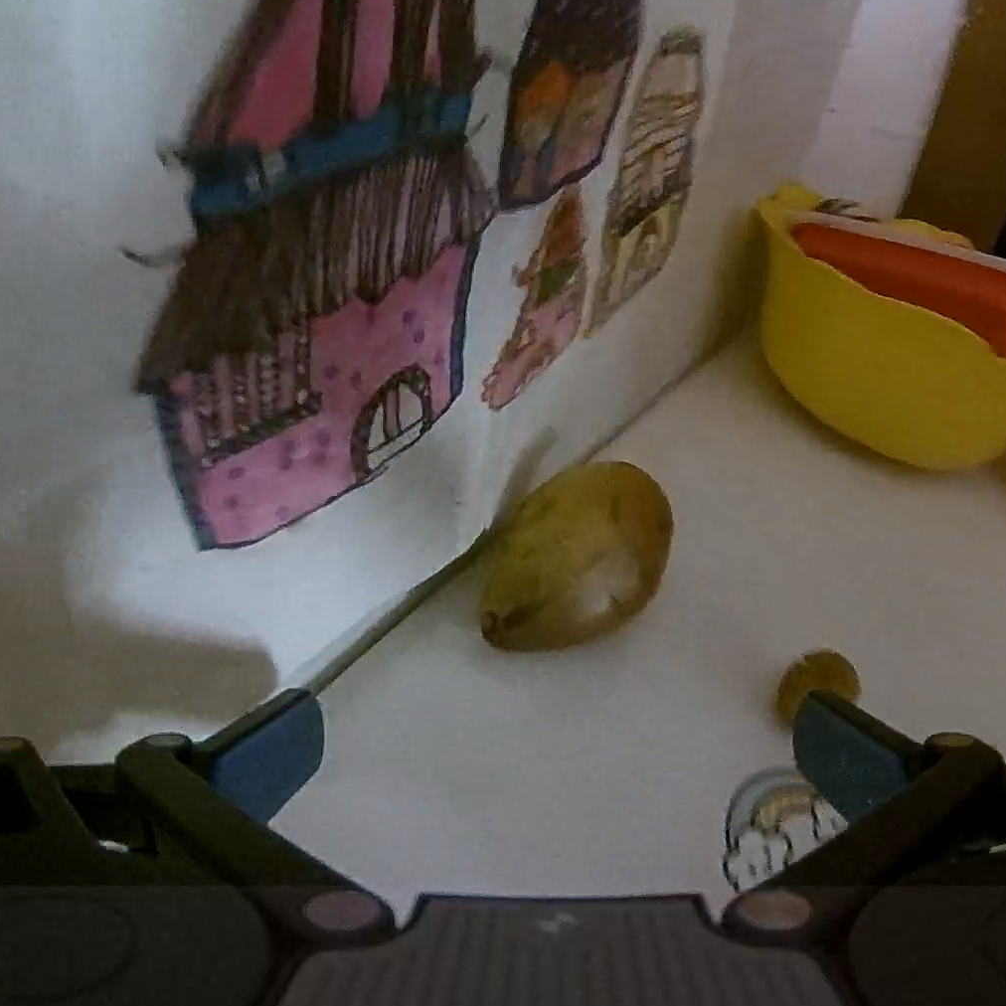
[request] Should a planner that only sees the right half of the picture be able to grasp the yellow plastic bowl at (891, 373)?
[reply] yes
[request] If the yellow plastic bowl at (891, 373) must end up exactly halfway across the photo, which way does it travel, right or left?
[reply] left
